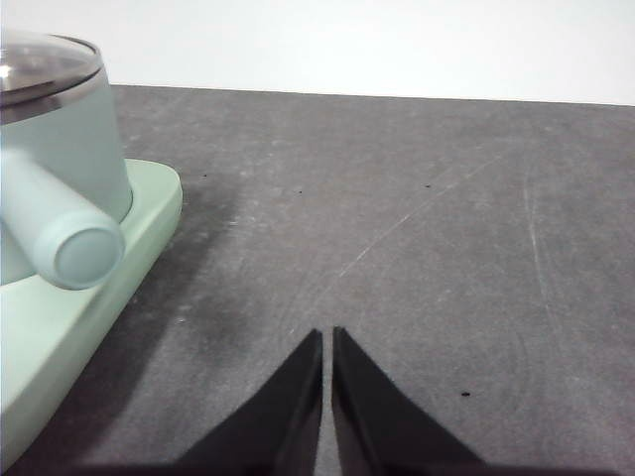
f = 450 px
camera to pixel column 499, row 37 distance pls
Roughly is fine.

Approx. 624 mm

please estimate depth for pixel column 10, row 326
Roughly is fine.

Approx. 205 mm

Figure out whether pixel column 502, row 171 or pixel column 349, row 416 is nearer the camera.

Pixel column 349, row 416

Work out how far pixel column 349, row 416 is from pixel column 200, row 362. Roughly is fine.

Approx. 186 mm

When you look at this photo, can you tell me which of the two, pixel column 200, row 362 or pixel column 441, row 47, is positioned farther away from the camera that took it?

Pixel column 441, row 47

